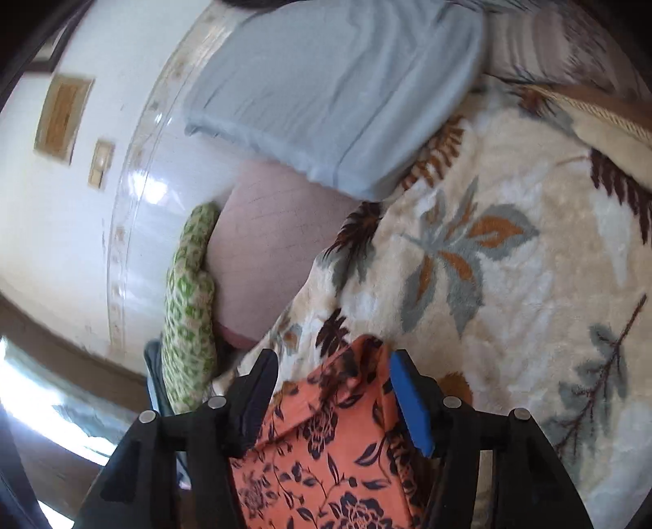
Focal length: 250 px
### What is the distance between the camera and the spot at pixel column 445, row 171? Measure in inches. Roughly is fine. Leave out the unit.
9

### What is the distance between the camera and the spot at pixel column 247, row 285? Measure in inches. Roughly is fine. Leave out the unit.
20

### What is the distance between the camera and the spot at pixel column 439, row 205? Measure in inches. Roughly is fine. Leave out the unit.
9

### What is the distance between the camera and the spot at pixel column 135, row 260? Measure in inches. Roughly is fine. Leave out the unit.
29

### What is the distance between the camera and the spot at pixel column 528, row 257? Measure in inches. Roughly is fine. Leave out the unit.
6

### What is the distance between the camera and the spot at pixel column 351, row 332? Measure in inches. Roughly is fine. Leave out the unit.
11

